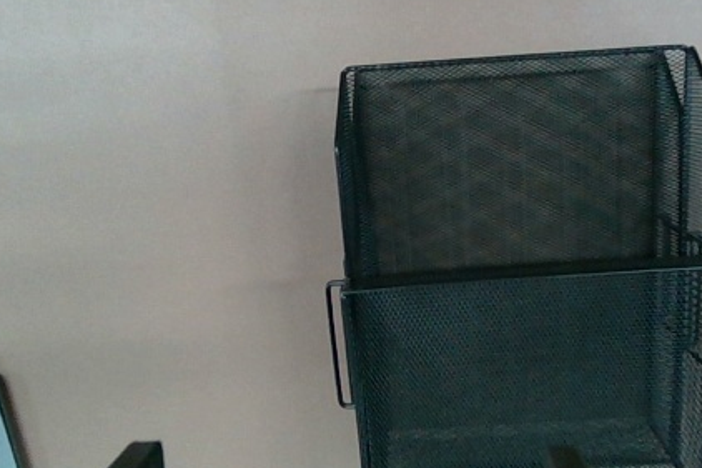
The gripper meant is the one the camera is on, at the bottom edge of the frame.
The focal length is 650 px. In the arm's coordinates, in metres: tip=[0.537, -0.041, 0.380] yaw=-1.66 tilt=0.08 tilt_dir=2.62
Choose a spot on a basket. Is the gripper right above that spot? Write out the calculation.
Basket: at (556, 150)
Going straight down, the gripper lands at: (400, 213)
Error right in the picture ≈ 0.128 m
Error up in the picture ≈ 0.051 m
Picture right, in the arm's axes = (cos(yaw), sin(yaw)) = (cos(-1.66), sin(-1.66)) = (-0.089, -0.996)
Picture up, in the arm's axes = (-sin(yaw), cos(yaw)) = (0.996, -0.089)
Move = error right * picture right + error up * picture up = 0.128 * (-0.089, -0.996) + 0.051 * (0.996, -0.089) = (0.039, -0.132) m
Goal = tip + move = (0.537, -0.041) + (0.039, -0.132) = (0.576, -0.173) m
Length of the move = sqrt(0.039^2 + (-0.132)^2) = 0.138 m
Lined up (within 0.02 m)? 0.138 >= 0.02, so no
